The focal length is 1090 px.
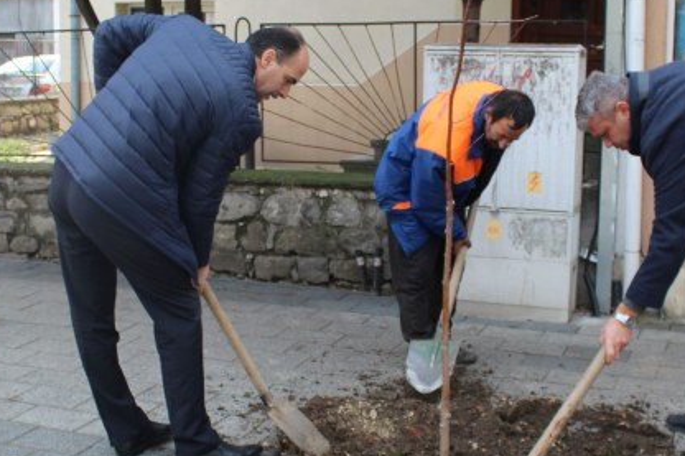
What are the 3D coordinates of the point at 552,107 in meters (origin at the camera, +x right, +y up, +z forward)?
(1.22, 0.70, 6.31)

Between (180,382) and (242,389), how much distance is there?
1123mm

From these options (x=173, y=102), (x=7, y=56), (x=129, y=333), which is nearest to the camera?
(x=173, y=102)

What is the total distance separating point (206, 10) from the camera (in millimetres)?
12085

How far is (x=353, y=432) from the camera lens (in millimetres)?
4609

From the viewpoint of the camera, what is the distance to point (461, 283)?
664 cm

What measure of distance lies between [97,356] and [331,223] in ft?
10.5

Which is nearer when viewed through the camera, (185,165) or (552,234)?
(185,165)

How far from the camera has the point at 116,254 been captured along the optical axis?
400 cm

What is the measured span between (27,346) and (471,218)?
259 cm

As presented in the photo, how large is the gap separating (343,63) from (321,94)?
58cm

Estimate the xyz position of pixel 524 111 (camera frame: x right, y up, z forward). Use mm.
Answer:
(768, 493, 4591)

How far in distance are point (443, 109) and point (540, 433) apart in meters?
1.48

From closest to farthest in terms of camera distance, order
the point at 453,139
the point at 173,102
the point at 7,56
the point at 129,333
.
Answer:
1. the point at 173,102
2. the point at 453,139
3. the point at 129,333
4. the point at 7,56

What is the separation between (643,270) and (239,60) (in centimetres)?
163

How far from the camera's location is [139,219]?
3.89 m

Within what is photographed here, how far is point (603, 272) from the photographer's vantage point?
661cm

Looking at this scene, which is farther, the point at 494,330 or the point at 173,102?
the point at 494,330

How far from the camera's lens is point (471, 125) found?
478cm

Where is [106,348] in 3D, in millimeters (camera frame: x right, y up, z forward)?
(-951, -485, 4384)

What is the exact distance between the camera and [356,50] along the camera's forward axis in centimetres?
1077

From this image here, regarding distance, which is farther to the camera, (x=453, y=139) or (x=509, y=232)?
(x=509, y=232)

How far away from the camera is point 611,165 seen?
6525 mm
